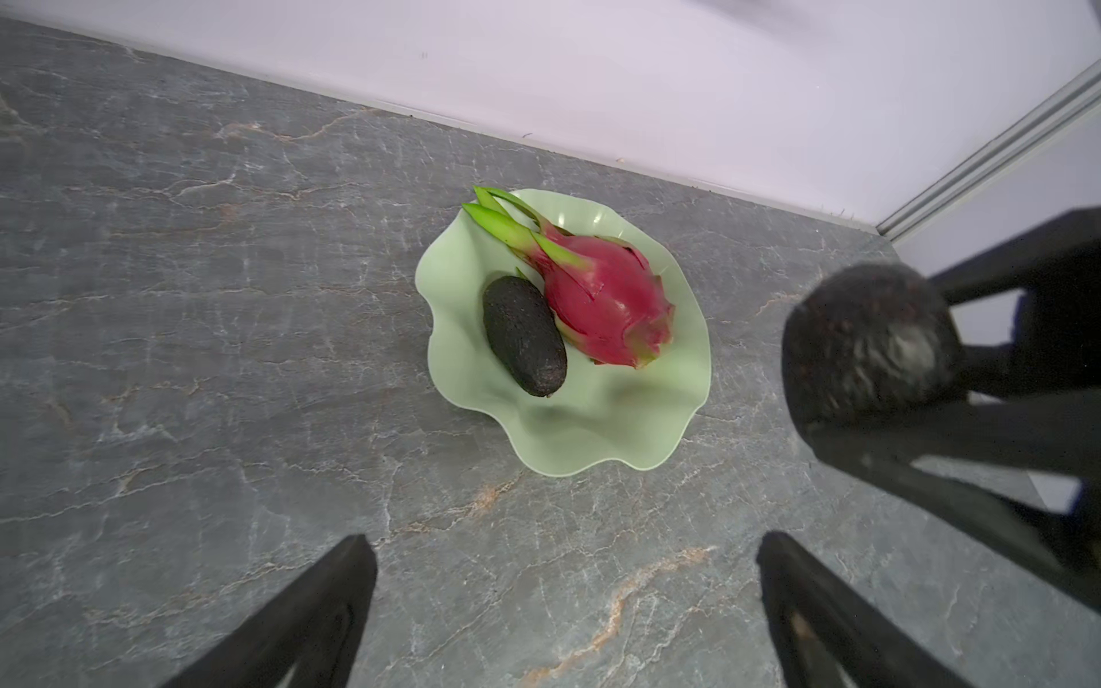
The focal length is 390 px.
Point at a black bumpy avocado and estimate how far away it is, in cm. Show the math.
Location: (522, 333)
Opposite edges: (501, 277), (546, 396)
Size in pixels = √((546 - 501)² + (396 - 277)²) = 127 px
True size ≈ 9.1 cm
Depth = focal length × true size / size in pixels = 390 × 9.1 / 127 = 27.9 cm
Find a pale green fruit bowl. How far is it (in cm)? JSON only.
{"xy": [621, 411], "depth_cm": 30.8}
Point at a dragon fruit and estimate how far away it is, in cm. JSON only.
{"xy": [605, 294], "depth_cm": 27.6}
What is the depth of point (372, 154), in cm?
37.1
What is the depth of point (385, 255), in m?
0.33
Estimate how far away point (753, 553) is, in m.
0.31
